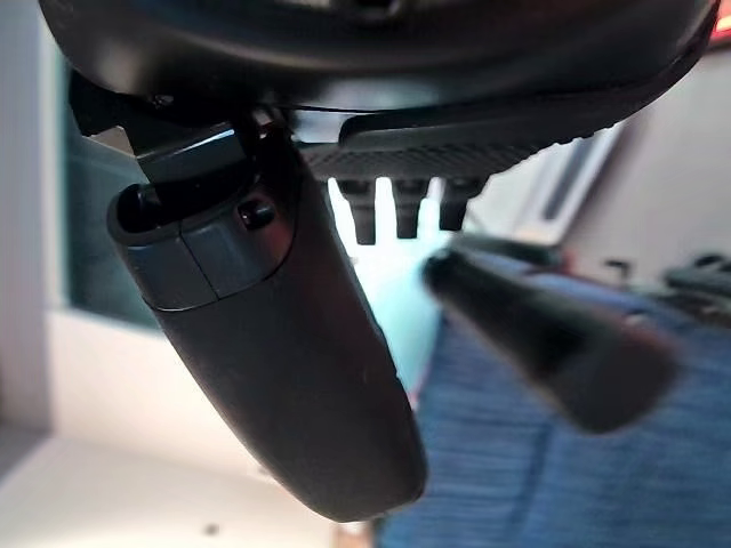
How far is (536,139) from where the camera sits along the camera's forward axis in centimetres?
6.1

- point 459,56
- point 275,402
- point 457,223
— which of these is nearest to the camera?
point 459,56

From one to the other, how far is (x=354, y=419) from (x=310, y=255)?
0.04 meters

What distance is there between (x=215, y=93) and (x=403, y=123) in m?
0.03

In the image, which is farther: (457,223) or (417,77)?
(457,223)

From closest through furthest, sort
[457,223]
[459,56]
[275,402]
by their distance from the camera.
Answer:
[459,56] → [275,402] → [457,223]

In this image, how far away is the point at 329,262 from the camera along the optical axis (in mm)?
65

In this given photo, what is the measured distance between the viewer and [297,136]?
0.06m

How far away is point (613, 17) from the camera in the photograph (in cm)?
4.4

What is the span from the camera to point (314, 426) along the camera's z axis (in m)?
0.07

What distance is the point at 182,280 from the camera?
0.185 feet

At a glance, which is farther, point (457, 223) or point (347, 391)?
point (457, 223)

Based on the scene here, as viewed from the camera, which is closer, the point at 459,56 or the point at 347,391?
the point at 459,56

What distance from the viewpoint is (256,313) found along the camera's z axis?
0.06 metres

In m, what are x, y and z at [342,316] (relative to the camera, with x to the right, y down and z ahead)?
(-0.004, 0.006, 0.067)

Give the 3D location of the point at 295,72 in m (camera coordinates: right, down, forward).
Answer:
(-0.009, -0.029, 0.047)

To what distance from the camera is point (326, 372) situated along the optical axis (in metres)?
0.07

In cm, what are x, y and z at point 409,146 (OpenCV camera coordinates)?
(0.8, -2.5, 6.4)

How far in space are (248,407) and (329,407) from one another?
0.053ft

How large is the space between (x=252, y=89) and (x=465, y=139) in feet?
0.12

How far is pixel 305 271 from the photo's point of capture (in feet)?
0.20
